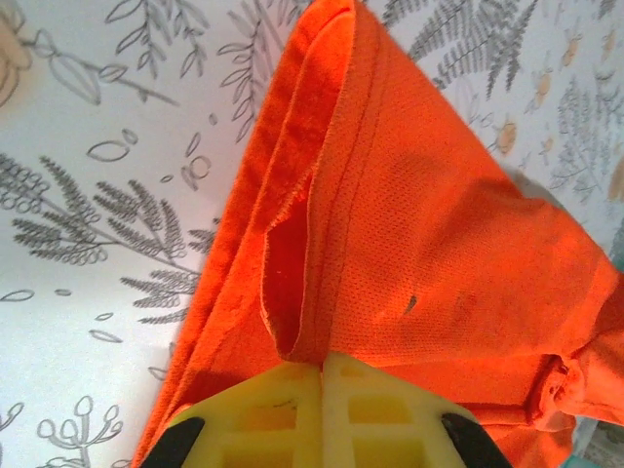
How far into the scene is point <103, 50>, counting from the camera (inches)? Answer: 3.4 in
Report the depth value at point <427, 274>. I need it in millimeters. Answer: 142 mm
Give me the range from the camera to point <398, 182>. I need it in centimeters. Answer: 12.2 cm
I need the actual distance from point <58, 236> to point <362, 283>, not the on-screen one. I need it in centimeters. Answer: 8.1 cm
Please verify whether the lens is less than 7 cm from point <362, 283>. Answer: No
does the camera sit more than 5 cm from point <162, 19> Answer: Yes
